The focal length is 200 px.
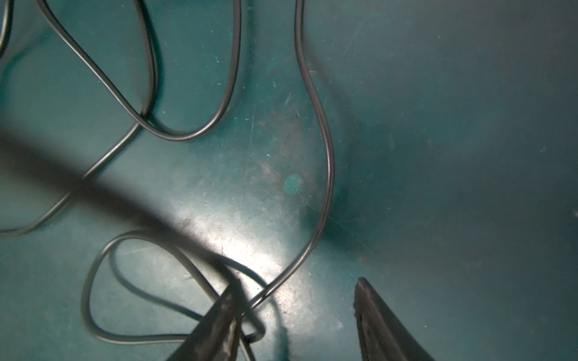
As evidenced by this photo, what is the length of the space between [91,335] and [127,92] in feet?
0.628

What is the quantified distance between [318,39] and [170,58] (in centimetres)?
11.6

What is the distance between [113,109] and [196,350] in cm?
19.1

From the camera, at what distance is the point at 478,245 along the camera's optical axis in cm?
13.3

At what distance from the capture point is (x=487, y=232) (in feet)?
0.435

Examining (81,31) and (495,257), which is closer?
(495,257)

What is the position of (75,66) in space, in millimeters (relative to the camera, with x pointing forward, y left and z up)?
(172, 188, 86)

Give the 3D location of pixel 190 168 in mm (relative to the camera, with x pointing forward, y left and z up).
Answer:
(159, 83, 6)

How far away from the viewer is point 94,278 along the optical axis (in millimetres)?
171

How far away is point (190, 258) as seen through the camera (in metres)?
0.160

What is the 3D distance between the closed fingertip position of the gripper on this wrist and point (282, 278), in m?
0.058

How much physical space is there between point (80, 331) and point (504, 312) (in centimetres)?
32.4

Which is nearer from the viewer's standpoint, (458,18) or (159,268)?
(458,18)

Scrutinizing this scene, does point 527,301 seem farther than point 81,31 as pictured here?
No

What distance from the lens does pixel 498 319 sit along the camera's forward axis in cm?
13.2

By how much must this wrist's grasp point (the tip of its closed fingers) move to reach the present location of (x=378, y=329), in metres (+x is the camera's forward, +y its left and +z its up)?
(-0.026, -0.028, 0.001)

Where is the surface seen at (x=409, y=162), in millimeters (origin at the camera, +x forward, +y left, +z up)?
(138, -77, 8)

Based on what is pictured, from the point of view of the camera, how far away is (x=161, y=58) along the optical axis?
0.161 metres

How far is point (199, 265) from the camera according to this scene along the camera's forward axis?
0.520 ft

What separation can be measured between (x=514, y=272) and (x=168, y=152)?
0.839ft

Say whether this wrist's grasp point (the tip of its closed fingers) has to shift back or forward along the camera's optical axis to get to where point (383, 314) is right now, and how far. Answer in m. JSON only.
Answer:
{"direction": "back", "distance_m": 0.023}

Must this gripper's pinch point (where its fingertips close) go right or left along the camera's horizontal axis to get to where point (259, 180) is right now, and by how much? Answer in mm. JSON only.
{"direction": "left", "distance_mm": 28}

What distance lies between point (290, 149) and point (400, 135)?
7.7 centimetres

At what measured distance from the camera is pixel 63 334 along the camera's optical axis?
175 mm

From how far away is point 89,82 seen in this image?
0.170 meters
